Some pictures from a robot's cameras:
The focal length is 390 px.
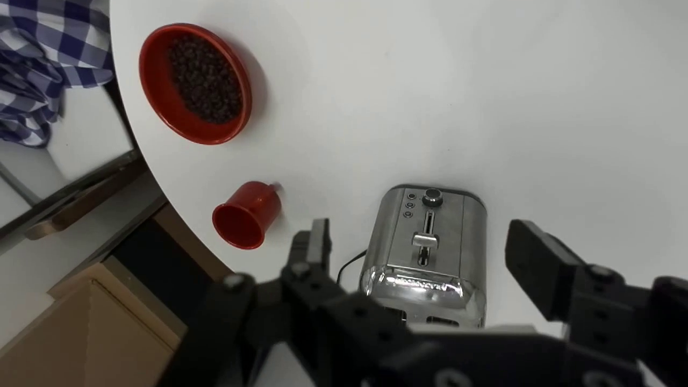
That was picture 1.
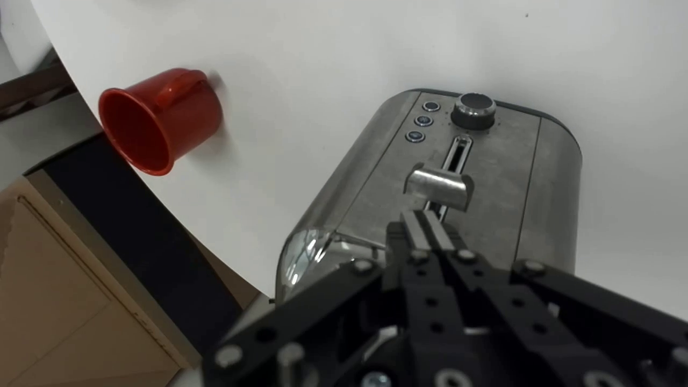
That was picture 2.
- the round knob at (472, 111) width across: 0.026 m
